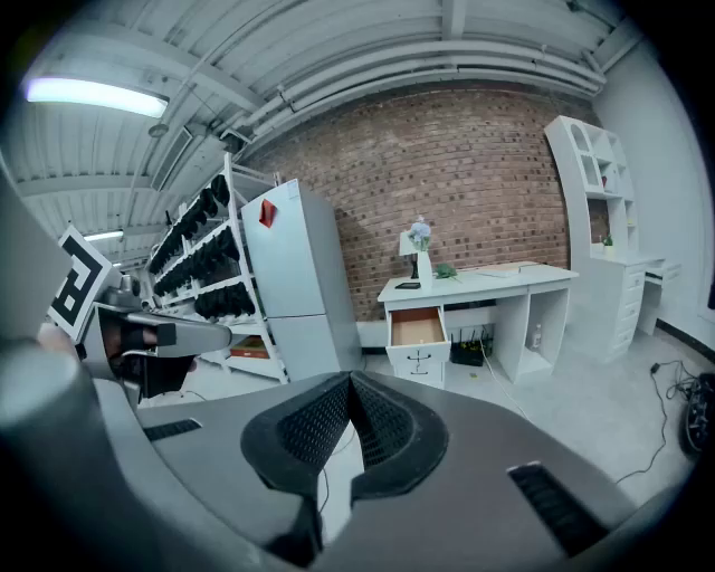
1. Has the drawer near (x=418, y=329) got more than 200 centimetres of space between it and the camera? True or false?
False
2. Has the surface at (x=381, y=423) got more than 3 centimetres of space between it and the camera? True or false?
True
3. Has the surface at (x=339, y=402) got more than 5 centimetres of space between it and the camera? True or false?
True
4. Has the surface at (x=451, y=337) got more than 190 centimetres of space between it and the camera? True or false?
False
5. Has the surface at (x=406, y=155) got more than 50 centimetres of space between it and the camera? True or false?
True
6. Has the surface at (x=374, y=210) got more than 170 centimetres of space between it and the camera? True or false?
False
